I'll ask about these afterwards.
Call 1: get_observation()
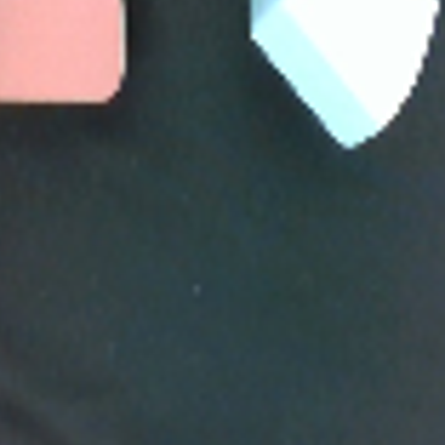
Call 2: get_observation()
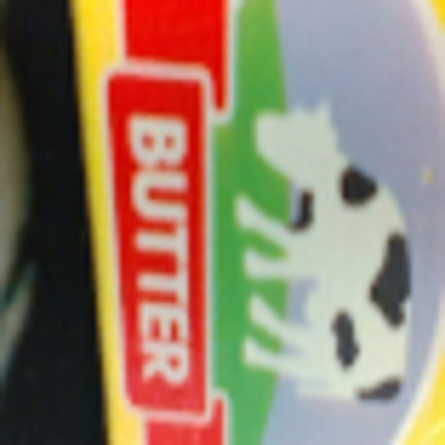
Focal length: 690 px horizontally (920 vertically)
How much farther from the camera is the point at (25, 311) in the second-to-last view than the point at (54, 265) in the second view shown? 257 millimetres.
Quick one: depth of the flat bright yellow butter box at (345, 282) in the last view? 70 millimetres.
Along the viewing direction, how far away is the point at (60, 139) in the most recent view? 88 millimetres.
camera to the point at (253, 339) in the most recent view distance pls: 73 millimetres.
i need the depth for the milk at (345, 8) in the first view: 239 millimetres.
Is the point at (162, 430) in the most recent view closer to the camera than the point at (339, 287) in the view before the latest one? Yes.
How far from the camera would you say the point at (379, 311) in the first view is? 351 millimetres.
